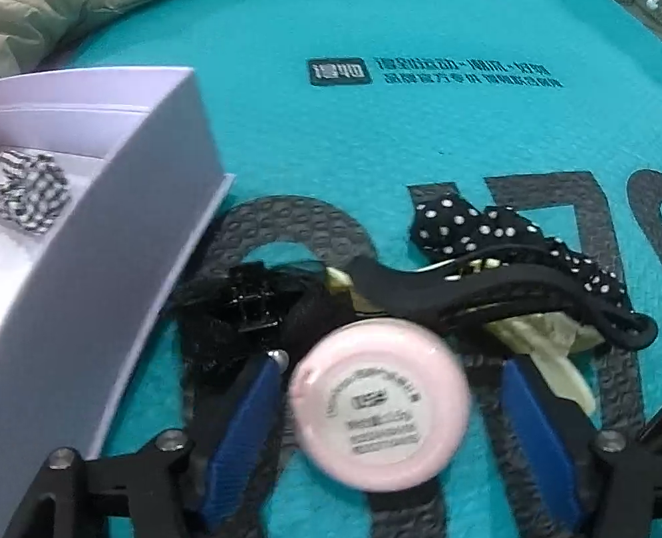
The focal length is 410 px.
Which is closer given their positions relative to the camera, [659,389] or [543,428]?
[543,428]

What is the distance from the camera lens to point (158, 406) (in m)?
0.132

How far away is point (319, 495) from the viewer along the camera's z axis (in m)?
0.117

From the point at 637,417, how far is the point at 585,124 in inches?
7.53

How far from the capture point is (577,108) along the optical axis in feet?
0.753

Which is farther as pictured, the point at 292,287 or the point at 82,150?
the point at 82,150

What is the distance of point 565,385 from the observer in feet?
0.390

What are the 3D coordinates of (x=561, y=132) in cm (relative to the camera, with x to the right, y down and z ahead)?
(14.0, -8.5, 21.4)

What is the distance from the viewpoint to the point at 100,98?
0.155m

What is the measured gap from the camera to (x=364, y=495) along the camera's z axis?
0.116 meters

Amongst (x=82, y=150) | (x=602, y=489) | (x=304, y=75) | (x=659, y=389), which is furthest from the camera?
(x=304, y=75)

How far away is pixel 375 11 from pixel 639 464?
0.363 metres

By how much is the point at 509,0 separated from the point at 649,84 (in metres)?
0.176

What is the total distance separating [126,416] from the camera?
129 millimetres

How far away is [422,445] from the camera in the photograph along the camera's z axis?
0.324 ft

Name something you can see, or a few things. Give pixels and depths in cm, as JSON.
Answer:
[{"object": "polka-dot scrunchie", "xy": [486, 228], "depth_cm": 14.8}, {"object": "teal mat", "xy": [539, 21], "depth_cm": 31.2}, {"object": "round pink jar", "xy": [381, 407], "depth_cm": 10.1}, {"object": "open white box", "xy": [167, 194], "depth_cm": 13.7}]

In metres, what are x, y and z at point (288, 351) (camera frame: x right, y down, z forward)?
(-0.014, 0.026, 0.128)

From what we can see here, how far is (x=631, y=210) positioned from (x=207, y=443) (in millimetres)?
225
